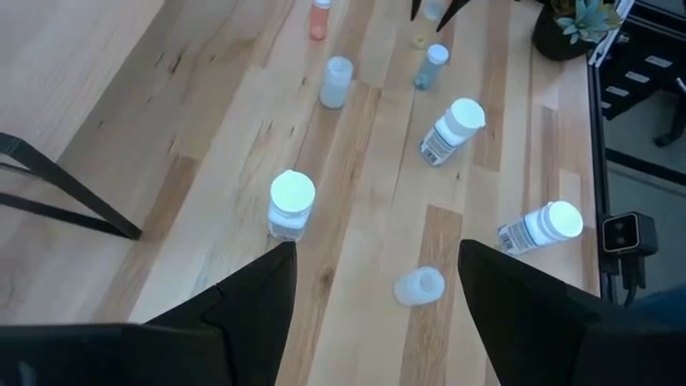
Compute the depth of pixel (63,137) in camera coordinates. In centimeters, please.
22.0
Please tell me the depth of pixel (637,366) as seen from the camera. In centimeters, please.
4.8
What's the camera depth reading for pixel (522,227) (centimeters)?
37.4
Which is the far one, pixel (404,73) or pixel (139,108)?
pixel (404,73)
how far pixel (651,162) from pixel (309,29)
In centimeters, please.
187.5
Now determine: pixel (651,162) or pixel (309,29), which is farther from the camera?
pixel (651,162)
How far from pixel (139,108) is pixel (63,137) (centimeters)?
19.4
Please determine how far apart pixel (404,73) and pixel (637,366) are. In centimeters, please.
48.4
